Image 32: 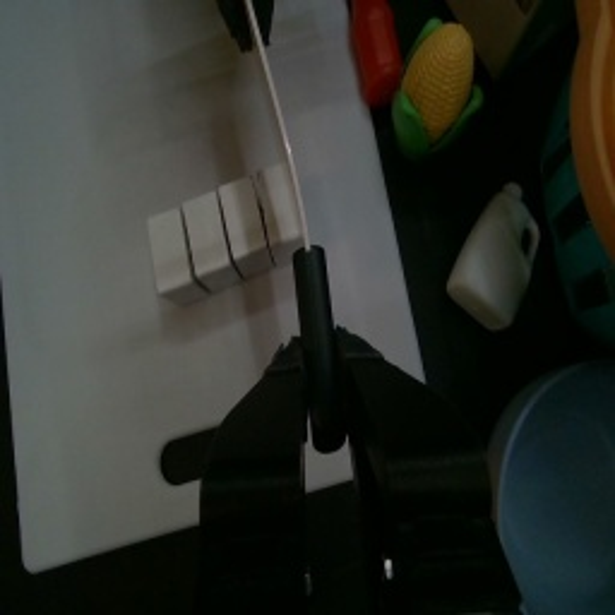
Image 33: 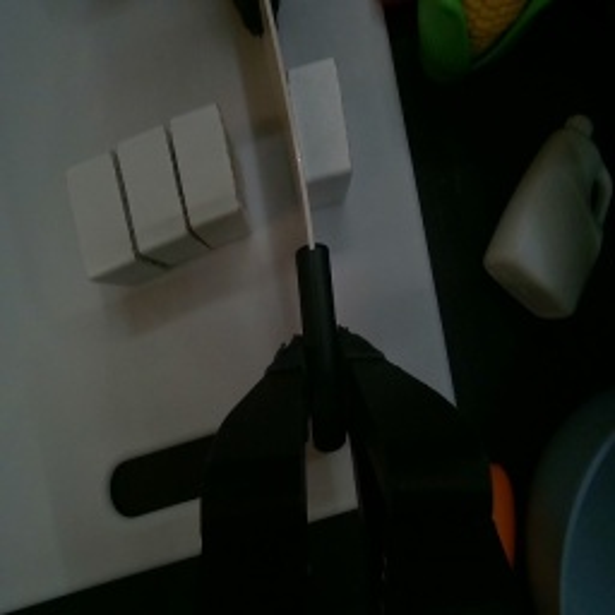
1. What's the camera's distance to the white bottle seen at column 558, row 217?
Approx. 0.169 m.
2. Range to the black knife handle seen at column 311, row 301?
Approx. 0.124 m.
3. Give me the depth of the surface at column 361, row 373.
Approx. 0.103 m.
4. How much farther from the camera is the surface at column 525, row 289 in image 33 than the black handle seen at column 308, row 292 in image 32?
0.050 m.
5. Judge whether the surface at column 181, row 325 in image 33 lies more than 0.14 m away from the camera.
Yes.
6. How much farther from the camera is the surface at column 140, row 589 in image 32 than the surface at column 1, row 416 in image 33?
0.044 m.
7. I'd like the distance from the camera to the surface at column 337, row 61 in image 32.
Approx. 0.278 m.
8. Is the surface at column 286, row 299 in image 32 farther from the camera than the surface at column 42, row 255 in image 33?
Yes.
